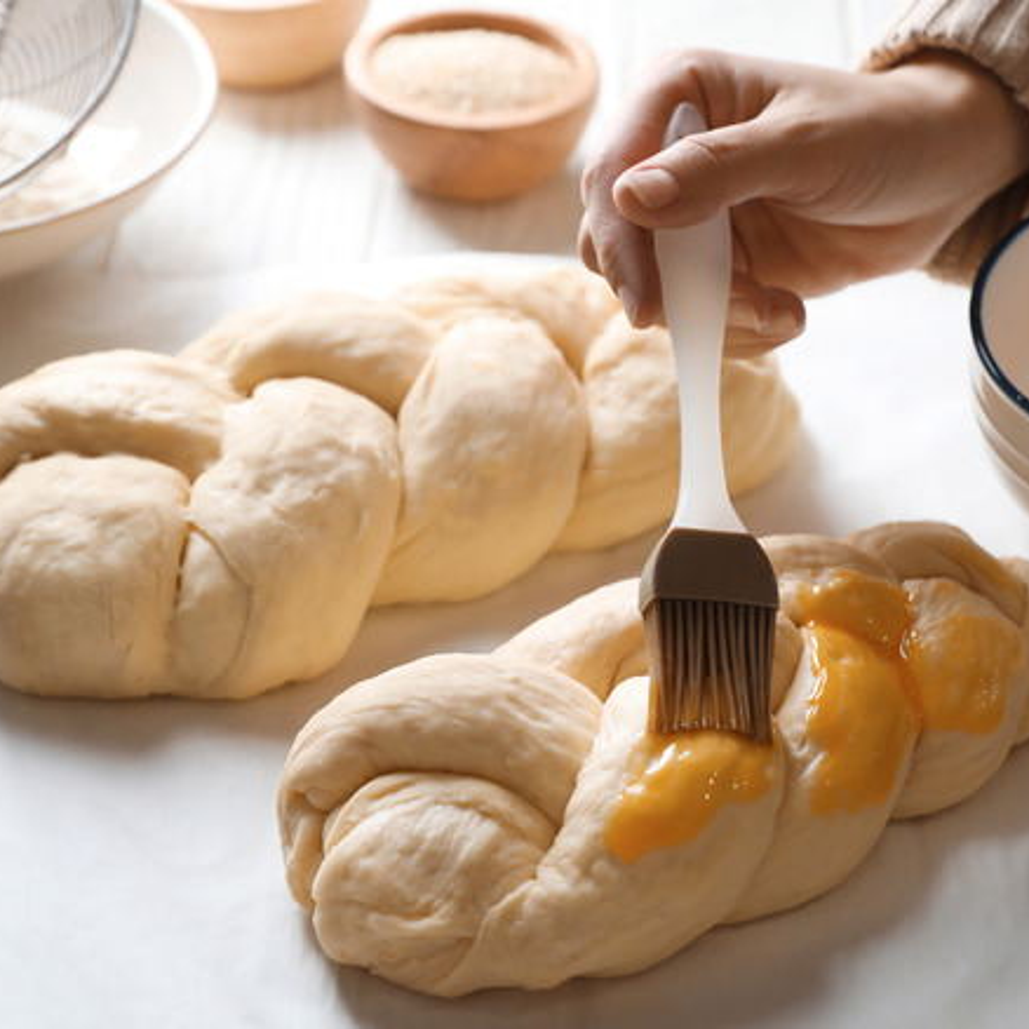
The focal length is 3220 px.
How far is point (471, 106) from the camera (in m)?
1.092
